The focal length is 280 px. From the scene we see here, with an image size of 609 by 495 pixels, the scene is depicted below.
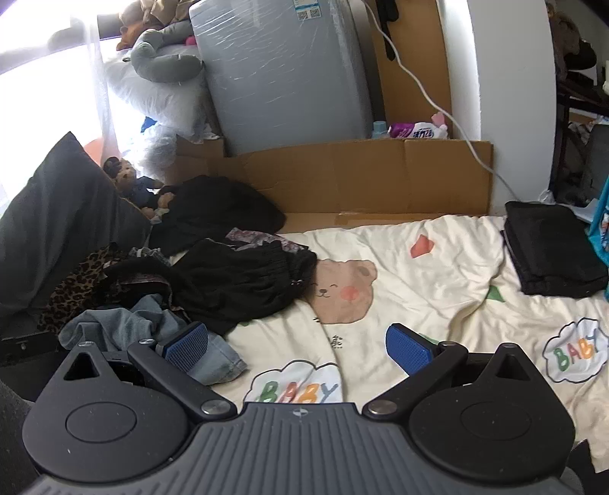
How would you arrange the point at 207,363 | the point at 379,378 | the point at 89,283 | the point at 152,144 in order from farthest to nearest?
the point at 152,144 → the point at 89,283 → the point at 207,363 → the point at 379,378

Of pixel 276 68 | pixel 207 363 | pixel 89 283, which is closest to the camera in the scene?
pixel 207 363

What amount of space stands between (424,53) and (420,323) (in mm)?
854

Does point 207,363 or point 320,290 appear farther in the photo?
point 320,290

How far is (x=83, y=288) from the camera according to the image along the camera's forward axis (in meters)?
0.537

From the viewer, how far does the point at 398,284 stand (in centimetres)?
54.9

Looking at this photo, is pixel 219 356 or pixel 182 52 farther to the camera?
pixel 182 52

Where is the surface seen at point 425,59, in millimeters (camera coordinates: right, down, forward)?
(417, -659, 707)

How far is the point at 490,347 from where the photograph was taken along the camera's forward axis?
1.239 feet

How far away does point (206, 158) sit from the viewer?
0.874m

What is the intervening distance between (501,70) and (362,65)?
44.7 centimetres

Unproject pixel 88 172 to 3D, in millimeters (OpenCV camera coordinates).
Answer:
(-623, -246, 631)

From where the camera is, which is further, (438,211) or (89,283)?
(438,211)

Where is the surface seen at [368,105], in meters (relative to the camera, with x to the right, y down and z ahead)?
(0.213, -0.475, 0.785)

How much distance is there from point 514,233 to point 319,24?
0.720m

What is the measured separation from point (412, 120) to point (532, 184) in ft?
1.563

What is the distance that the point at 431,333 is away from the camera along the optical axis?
0.431 metres

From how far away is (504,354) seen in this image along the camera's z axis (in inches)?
2.81

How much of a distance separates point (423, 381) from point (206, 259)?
0.673 metres

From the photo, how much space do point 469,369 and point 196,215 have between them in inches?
32.90

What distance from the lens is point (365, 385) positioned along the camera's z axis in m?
0.405

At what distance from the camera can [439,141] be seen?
23.43 inches

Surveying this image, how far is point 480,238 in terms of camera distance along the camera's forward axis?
1.878ft
